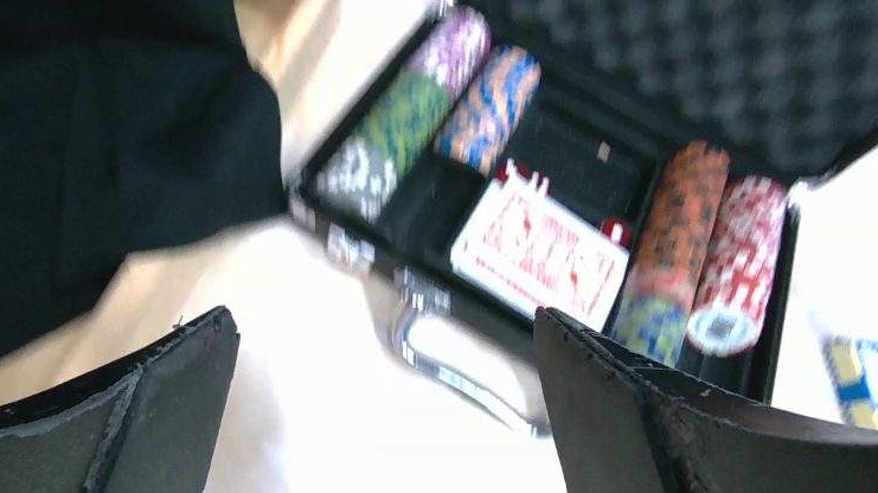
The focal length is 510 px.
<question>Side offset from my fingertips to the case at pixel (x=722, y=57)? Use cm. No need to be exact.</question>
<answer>right 22</answer>
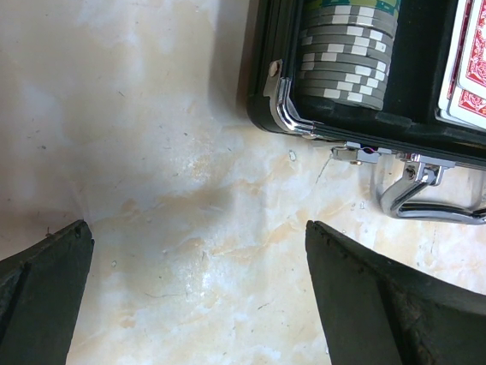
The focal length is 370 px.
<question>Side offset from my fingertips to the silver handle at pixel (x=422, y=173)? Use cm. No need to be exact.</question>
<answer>right 11</answer>
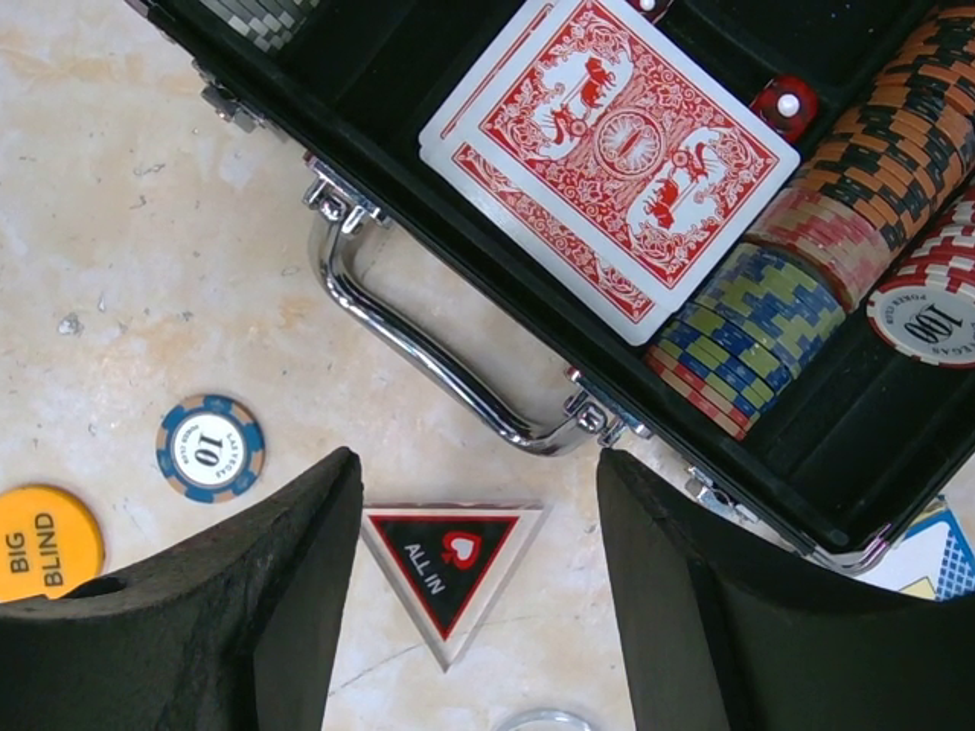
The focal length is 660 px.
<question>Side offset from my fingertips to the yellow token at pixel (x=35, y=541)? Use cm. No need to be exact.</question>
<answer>left 17</answer>
